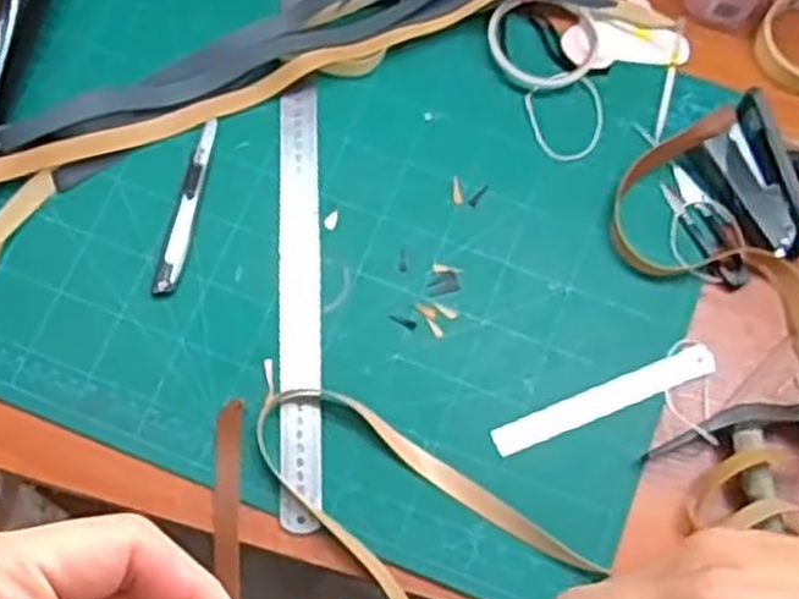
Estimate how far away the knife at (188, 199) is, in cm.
72.6
